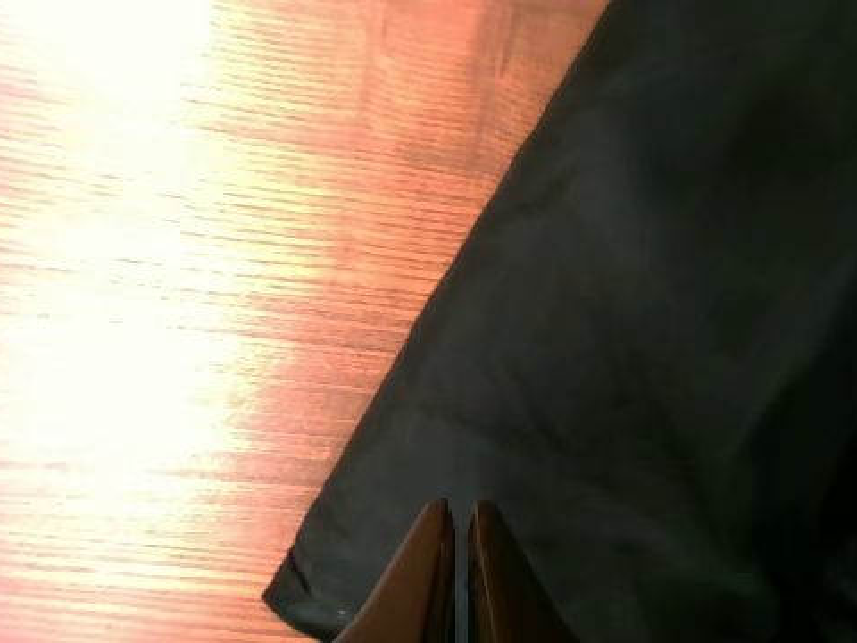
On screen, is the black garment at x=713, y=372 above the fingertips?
yes
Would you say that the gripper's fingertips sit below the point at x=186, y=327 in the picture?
yes
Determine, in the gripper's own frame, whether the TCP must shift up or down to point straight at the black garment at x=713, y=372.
down
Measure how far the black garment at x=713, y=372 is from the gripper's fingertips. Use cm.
16.4
